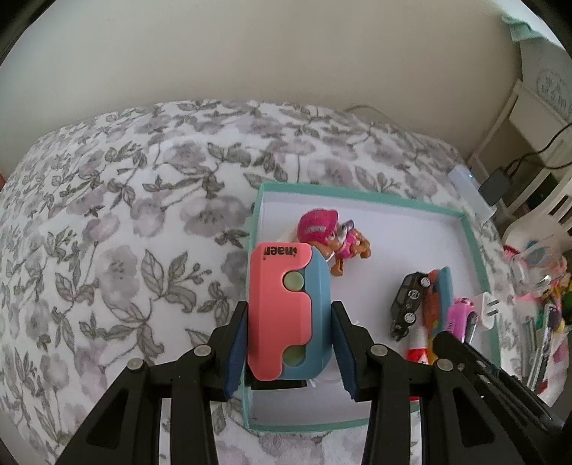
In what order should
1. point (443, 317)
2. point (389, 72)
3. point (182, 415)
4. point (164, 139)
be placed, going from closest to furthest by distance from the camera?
point (182, 415) → point (443, 317) → point (164, 139) → point (389, 72)

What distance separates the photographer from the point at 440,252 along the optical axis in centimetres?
25.3

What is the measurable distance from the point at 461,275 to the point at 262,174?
299 mm

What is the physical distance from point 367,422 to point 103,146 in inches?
22.17

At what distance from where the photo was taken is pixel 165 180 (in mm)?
272

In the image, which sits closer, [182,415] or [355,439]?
[182,415]

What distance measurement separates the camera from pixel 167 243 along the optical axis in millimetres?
226

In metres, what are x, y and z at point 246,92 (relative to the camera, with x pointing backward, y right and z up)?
(-0.415, -0.082, 0.296)

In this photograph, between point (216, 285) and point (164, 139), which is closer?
point (216, 285)

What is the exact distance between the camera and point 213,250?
22.8cm

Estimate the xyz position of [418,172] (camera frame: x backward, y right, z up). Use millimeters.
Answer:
(-339, 227, 107)

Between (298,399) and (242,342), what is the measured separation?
11.6cm

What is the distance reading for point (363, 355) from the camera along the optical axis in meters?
0.07

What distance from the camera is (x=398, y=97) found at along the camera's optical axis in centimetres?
39.3

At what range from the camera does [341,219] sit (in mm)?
260

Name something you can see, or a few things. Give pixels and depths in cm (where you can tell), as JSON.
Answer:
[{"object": "pink-and-blue block", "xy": [288, 310], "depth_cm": 10.5}, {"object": "floral bedspread", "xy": [101, 216], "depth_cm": 23.6}, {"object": "teal-rimmed box", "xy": [363, 189]}]

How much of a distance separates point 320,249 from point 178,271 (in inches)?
5.58

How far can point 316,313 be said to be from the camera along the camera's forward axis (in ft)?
0.35
